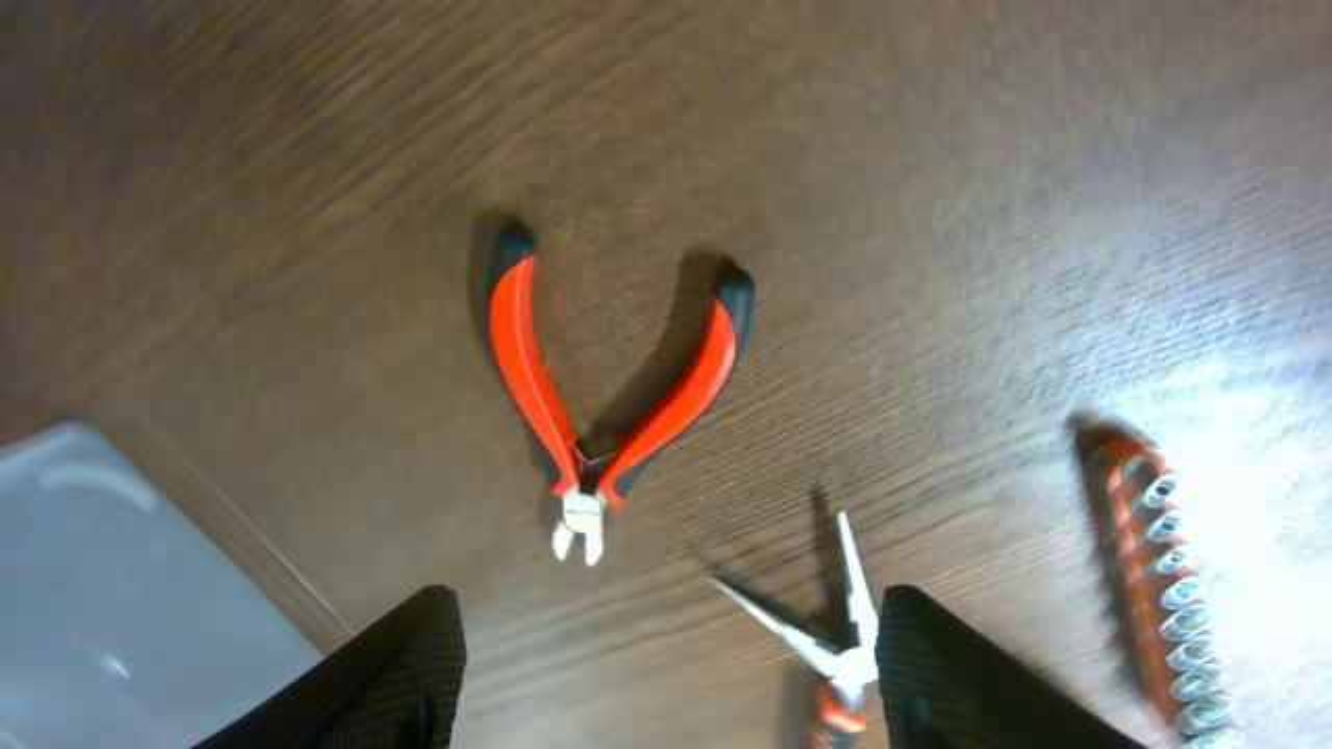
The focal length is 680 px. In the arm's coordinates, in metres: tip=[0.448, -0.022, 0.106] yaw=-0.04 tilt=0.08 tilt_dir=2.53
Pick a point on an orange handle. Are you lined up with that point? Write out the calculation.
Orange handle: at (692, 398)
Spot straight below the gripper: (688, 345)
Offset right in the picture ≈ 0.002 m
Offset up in the picture ≈ -0.011 m
Picture right, in the arm's axes = (cos(yaw), sin(yaw)) = (cos(-0.04), sin(-0.04)) = (0.999, -0.040)
Picture up, in the arm's axes = (-sin(yaw), cos(yaw)) = (0.040, 0.999)
Move = offset right × picture right + offset up × picture up = 0.002 × (0.999, -0.040) + (-0.011) × (0.040, 0.999) = (0.002, -0.011) m
Target = tip + move = (0.448, -0.022) + (0.002, -0.011) = (0.450, -0.033) m
Distance to move = √(0.002² + (-0.011)²) = 0.011 m
Lined up (within 0.02 m)? 0.011 < 0.02, so yes
